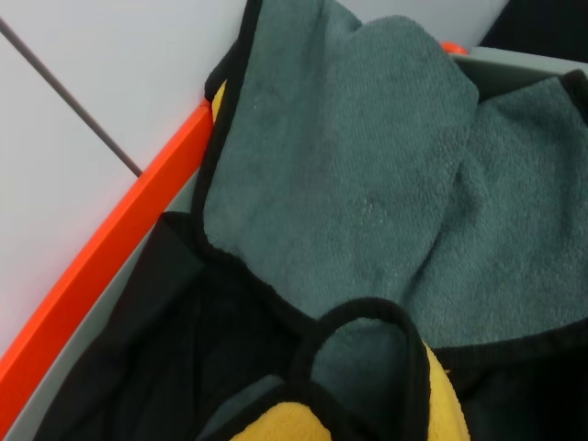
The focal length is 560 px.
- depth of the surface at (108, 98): 28.6 centimeters
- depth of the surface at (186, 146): 32.1 centimeters
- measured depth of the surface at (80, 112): 27.8 centimeters
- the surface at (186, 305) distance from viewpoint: 32.6 centimeters
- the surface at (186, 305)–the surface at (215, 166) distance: 8.2 centimeters
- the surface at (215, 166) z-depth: 31.9 centimeters
